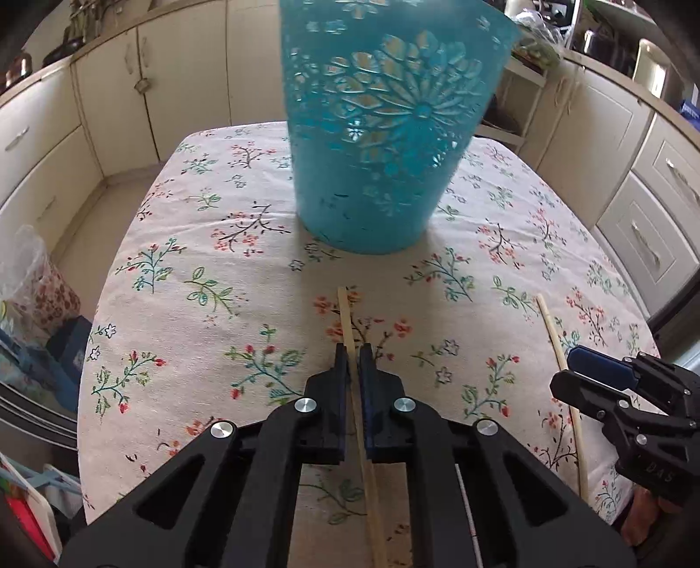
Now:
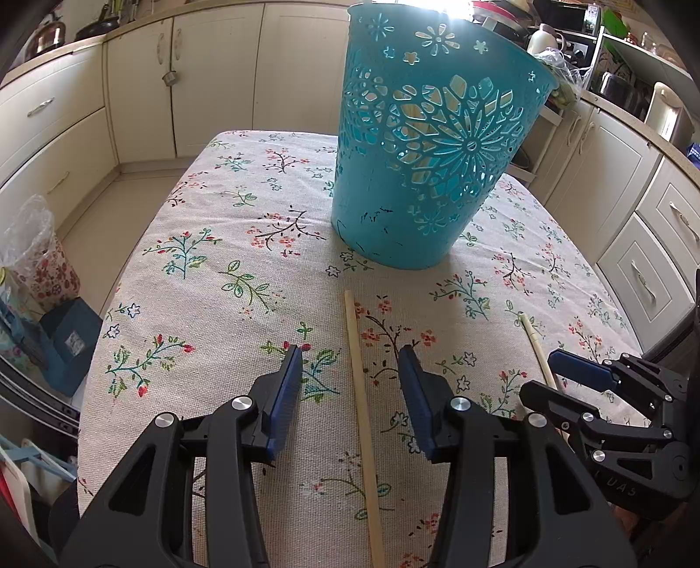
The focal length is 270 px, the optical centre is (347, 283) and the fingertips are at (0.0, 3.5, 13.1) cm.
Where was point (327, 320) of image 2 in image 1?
[291, 318]
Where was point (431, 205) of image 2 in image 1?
[389, 183]
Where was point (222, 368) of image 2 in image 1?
[191, 378]
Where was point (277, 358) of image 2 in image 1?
[241, 364]
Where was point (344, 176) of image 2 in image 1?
[297, 165]
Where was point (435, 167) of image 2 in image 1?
[386, 142]
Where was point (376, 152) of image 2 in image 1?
[318, 135]
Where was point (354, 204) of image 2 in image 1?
[310, 192]
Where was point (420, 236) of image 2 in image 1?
[384, 217]
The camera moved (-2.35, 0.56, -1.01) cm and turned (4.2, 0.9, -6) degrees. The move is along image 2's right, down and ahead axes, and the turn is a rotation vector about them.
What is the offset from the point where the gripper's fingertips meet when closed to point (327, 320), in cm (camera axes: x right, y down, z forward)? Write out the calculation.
Same point in image 1: (291, 318)
Lens distortion: small
With the camera's turn undone = (291, 318) rotated by (-4.2, -0.9, 6) degrees = (281, 332)
Disparity in x = 281 - 327 = -46 px
Pixels from centre = 281 - 347 = -66 px
Depth = (focal length * move right - pixels from centre * move ahead) / disparity = (270 * (-2.35) - (-66) * (-1.01)) / (-46) = (-634.5 - 66.66) / (-46) = -701.16 / (-46) = 15.2 cm
Right of the camera = (x - centre x) * depth / focal length = (327 - 347) * 15.2 / 270 = -1.1 cm
Down from the camera = (y - centre y) * depth / focal length = (320 - 283) * 15.2 / 270 = 2.1 cm
Offset = (right, down, depth) - fingertips = (-1.1, 2.1, 15.2) - (0.0, 3.5, 13.1) = (-1.1, -1.4, 2.1) cm
Between the fingers? no
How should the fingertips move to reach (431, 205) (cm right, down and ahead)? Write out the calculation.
Same point in image 1: (389, 183)
Lens distortion: too large to triangulate
Estimated depth: about 14.3 cm
Right of the camera: about 4.7 cm
Down from the camera: about -4.5 cm
Offset = (right, down, depth) - fingertips = (4.7, -4.5, 14.3) - (0.0, 3.5, 13.1) = (4.7, -8.0, 1.2) cm
Between the fingers? no
